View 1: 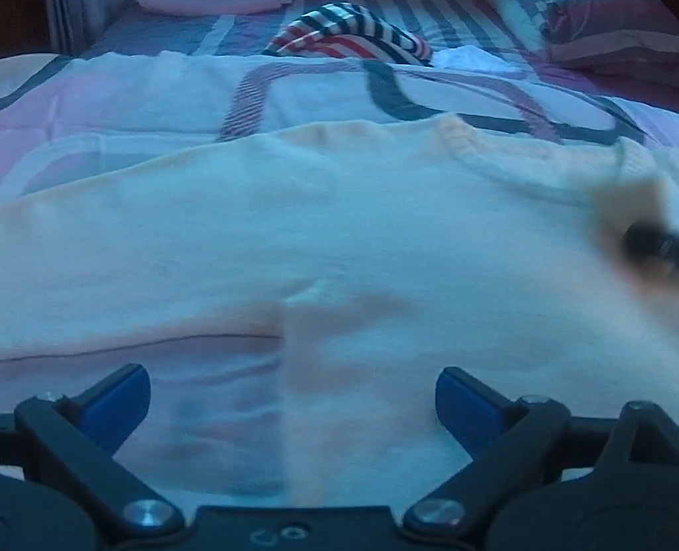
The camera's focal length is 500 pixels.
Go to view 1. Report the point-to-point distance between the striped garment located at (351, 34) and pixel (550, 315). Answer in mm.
735 mm.

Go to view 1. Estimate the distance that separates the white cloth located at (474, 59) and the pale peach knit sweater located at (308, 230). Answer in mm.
995 mm.

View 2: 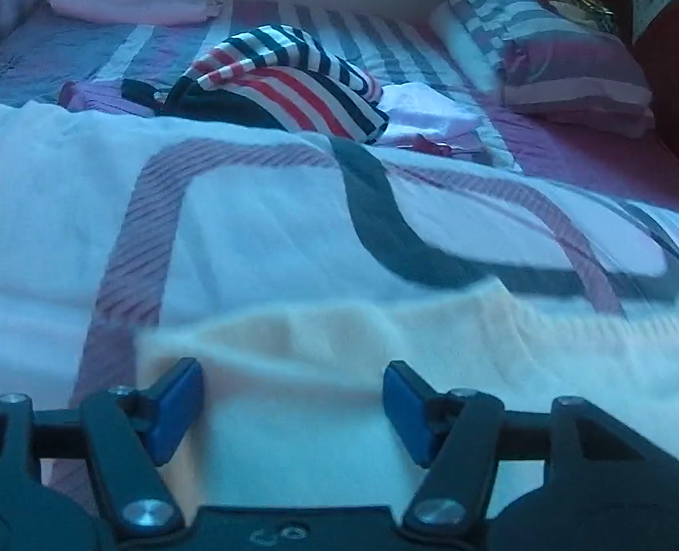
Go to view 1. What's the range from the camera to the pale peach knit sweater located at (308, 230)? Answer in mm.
253 mm.

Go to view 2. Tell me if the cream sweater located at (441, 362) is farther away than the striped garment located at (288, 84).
No.

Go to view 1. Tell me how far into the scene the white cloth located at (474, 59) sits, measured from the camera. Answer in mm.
1055 mm.

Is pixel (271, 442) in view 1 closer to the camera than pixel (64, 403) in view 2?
No.

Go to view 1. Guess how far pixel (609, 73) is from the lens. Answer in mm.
1163 mm.

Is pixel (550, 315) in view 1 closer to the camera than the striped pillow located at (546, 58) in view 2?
Yes.

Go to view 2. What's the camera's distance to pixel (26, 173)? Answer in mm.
209 mm.

